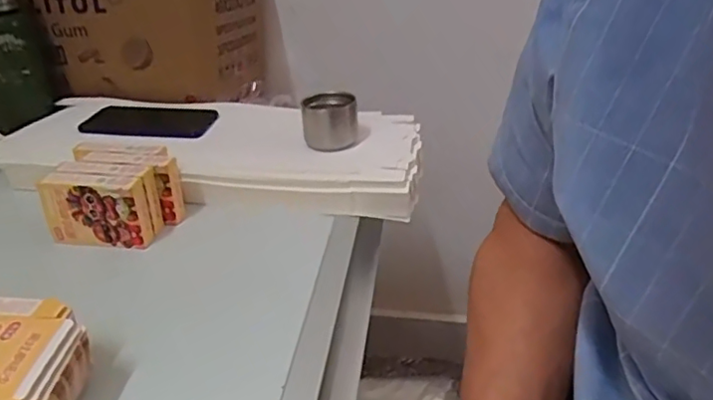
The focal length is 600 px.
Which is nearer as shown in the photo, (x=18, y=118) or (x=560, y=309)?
(x=560, y=309)

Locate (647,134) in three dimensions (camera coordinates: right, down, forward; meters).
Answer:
(0.120, -0.027, 0.247)

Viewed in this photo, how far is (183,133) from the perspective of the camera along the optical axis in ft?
2.568

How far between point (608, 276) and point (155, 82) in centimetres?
85.6

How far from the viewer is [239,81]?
1071 millimetres

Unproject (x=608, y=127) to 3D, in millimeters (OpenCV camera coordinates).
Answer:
(107, -31, 254)

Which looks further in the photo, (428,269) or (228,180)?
(428,269)

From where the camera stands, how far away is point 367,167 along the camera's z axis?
646 millimetres

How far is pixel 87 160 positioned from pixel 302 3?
580 millimetres

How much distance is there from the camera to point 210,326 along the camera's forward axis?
0.621 m

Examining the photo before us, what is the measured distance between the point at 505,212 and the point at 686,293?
0.210m

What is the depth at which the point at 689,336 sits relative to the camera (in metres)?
0.234

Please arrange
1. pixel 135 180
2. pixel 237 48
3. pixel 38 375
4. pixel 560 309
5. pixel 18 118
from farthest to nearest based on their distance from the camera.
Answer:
pixel 237 48
pixel 18 118
pixel 135 180
pixel 560 309
pixel 38 375

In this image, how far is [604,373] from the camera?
12.88 inches

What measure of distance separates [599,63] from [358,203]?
39.0 cm

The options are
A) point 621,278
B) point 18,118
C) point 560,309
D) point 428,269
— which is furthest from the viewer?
point 428,269

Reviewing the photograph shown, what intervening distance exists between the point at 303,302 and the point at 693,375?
46.3 centimetres

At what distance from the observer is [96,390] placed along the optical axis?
40.3cm

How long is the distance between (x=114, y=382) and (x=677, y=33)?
39.5 cm

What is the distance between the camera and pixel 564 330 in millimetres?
381

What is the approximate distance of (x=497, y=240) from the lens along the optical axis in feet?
1.412

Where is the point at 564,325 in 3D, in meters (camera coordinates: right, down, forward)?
(0.133, 0.080, 0.382)
